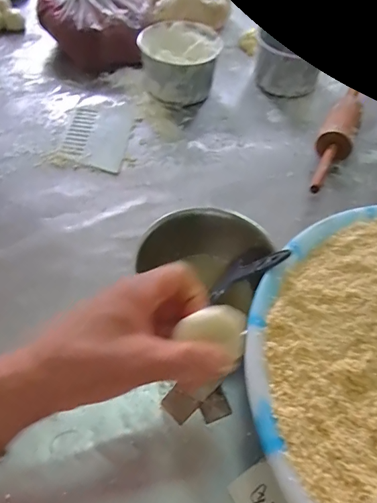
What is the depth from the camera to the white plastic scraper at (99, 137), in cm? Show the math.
Opposite edges: (105, 101), (87, 166)
Physical size parallel to the image plane ≈ 11.9 cm
Apparent size = sqrt((105 - 87)^2 + (166 - 101)^2) = 67 px
Focal length ≈ 400 px
Depth = focal length * physical size / apparent size = 400 * 11.9 / 67 = 71.0 cm
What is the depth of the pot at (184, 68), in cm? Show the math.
Opposite edges: (136, 44), (222, 44)
Physical size parallel to the image plane ≈ 16.3 cm
Apparent size = 222 - 136 = 86 px
Depth = focal length * physical size / apparent size = 400 * 16.3 / 86 = 75.8 cm
